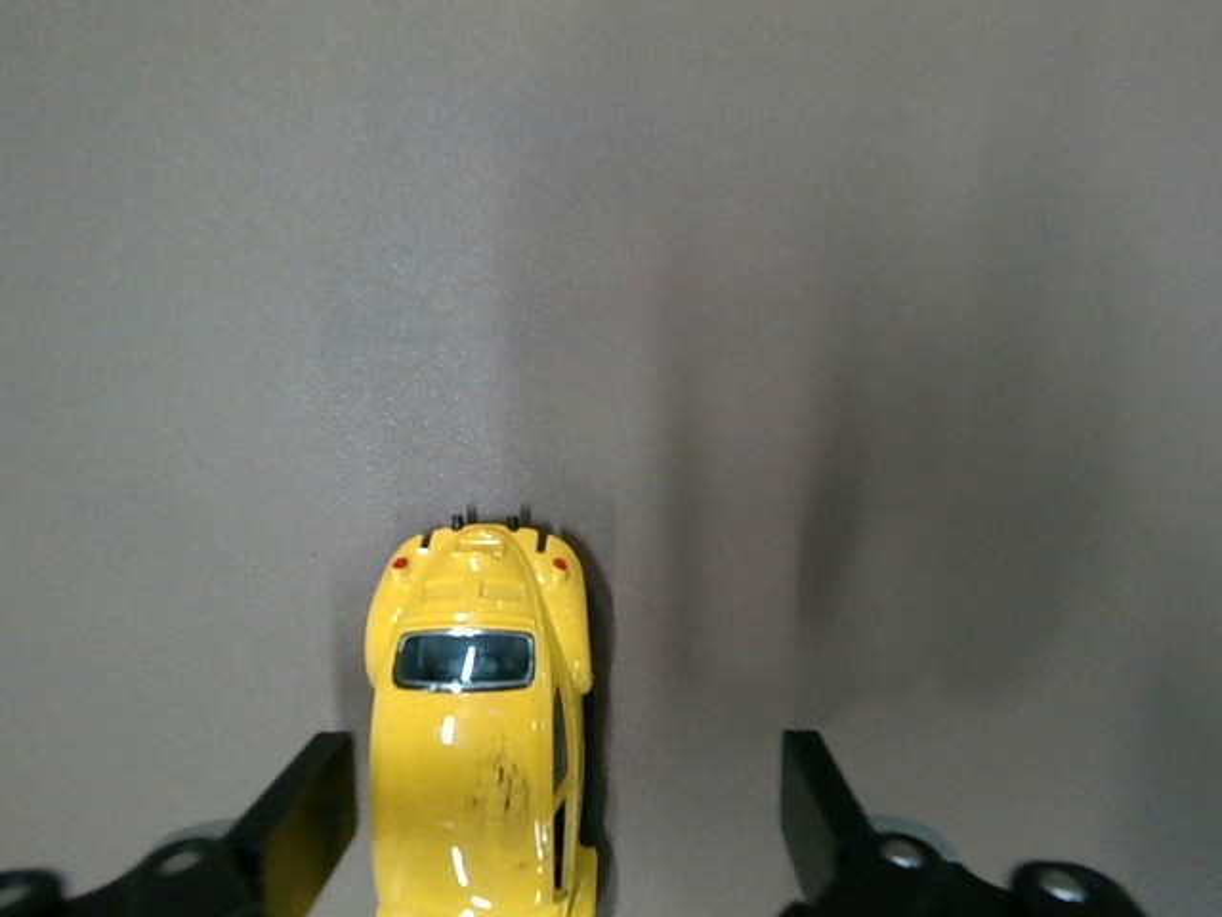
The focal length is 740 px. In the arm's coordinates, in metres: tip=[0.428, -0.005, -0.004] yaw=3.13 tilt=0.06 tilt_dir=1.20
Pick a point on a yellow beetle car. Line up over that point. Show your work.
Yellow beetle car: at (478, 631)
Going straight down, the gripper lands at: (570, 746)
Gap right in the image ≈ -0.014 m
Gap up in the image ≈ 0.036 m
Image right, in the arm's axes = (cos(yaw), sin(yaw)) = (cos(3.13), sin(3.13)) = (-1.000, 0.012)
Image up, in the arm's axes = (-sin(yaw), cos(yaw)) = (-0.012, -1.000)
Move = gap right × image right + gap up × image up = -0.014 × (-1.000, 0.012) + 0.036 × (-0.012, -1.000) = (0.014, -0.036) m
Goal = tip + move = (0.428, -0.005) + (0.014, -0.036) = (0.442, -0.041) m
Distance to move = √(0.014² + (-0.036)²) = 0.039 m
Lined up before the move (within 0.02 m)? 0.039 ≥ 0.02, so no
